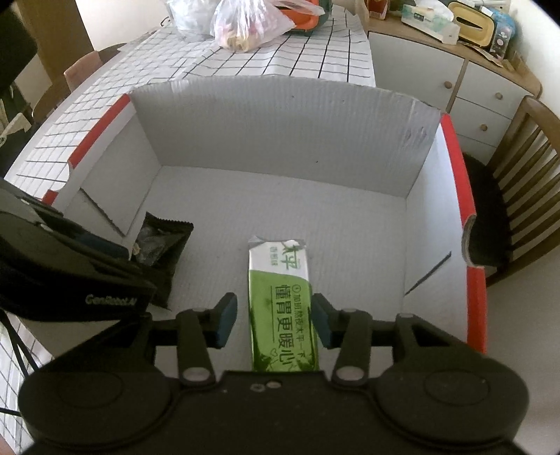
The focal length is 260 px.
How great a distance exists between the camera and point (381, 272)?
20.2 centimetres

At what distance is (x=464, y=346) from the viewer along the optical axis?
58mm

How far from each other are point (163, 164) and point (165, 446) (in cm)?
29.0

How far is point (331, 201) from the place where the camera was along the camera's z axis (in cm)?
23.7

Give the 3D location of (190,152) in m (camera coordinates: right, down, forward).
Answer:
(-0.088, -0.089, 0.249)

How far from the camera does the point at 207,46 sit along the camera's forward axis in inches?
18.51

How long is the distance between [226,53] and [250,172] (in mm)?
371

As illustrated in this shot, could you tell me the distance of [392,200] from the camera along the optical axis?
9.05 inches

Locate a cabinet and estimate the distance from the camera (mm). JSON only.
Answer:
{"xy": [455, 70], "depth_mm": 471}

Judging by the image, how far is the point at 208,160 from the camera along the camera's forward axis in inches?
10.02

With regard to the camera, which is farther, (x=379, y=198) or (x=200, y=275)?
(x=379, y=198)

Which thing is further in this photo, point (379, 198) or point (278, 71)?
point (278, 71)

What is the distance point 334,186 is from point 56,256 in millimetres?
228

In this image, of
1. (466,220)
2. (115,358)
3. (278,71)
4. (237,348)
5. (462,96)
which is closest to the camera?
(115,358)

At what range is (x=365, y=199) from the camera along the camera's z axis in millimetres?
234

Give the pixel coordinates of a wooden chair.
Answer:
(517,168)

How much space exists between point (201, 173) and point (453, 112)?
0.769 meters

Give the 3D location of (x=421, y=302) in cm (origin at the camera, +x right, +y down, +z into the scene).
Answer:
(9.4, 4.1, 14.6)

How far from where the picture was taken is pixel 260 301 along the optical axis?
0.575 feet
